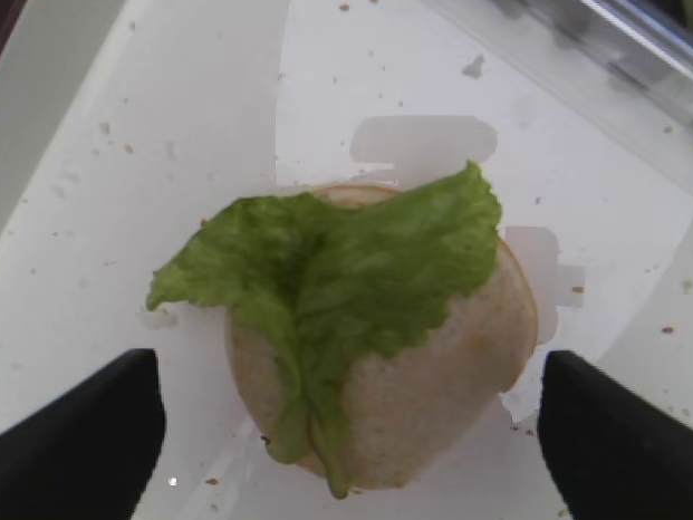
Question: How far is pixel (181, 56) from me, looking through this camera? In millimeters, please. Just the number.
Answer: 159

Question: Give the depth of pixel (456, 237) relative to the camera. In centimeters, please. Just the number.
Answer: 12.6

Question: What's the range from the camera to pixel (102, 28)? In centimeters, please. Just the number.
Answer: 15.9

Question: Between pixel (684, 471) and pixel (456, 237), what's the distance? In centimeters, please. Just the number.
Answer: 6.6

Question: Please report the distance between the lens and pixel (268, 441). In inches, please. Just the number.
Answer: 6.7

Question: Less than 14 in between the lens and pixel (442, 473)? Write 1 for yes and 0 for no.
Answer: 1

